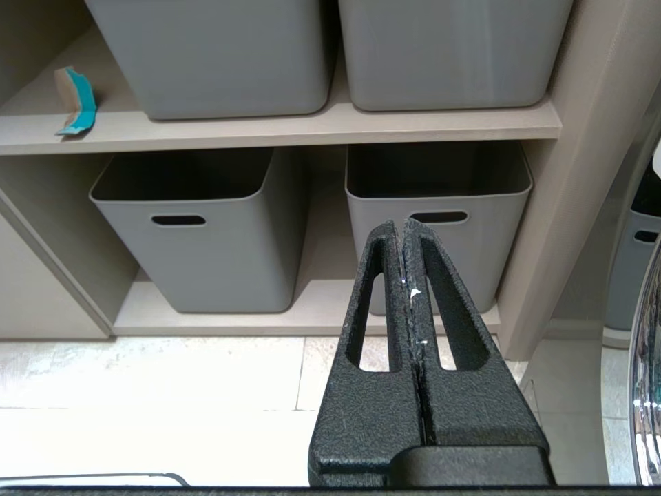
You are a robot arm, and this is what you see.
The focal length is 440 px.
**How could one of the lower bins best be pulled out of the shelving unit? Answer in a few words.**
Pull by the front handle slot.

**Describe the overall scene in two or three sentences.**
A pale shelving unit stands on a light tiled floor and holds grey open bins on two levels. A black two-fingered gripper reaches in from the bottom of the view. A shiny, reflective object is partly visible at the right edge.

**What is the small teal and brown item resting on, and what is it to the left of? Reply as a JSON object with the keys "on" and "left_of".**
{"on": "upper shelf", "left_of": "grey bins on the upper shelf"}

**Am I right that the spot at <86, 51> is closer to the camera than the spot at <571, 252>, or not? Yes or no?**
no

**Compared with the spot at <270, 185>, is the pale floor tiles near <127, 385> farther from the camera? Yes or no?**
yes

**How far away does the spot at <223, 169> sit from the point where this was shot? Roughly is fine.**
916 millimetres

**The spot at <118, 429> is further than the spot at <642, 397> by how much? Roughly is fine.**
450 millimetres

